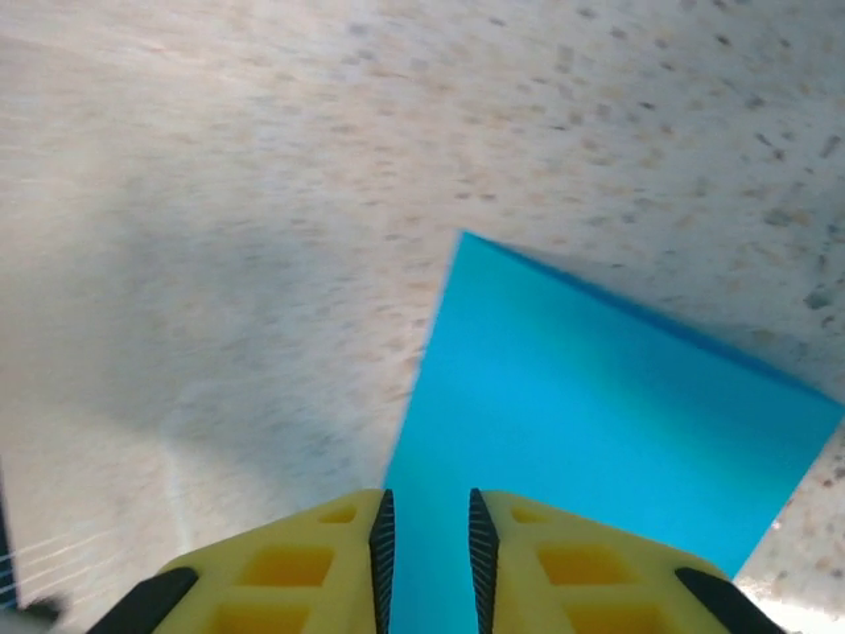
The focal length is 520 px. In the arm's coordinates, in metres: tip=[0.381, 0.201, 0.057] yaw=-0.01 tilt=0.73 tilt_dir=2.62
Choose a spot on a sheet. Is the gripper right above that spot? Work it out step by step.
Sheet: at (594, 424)
Going straight down, the gripper lands at: (556, 433)
Gap right in the picture ≈ 0.010 m
Gap up in the picture ≈ 0.005 m
Picture right, in the arm's axes = (cos(yaw), sin(yaw)) = (cos(-0.01), sin(-0.01)) = (1.000, -0.010)
Picture up, in the arm's axes = (-sin(yaw), cos(yaw)) = (0.010, 1.000)
Move = gap right * picture right + gap up * picture up = 0.010 * (1.000, -0.010) + 0.005 * (0.010, 1.000) = (0.010, 0.005) m
Target = tip + move = (0.381, 0.201) + (0.010, 0.005) = (0.391, 0.206) m
Length of the move = sqrt(0.010^2 + 0.005^2) = 0.011 m
Lined up (within 0.02 m)? 0.011 < 0.02, so yes
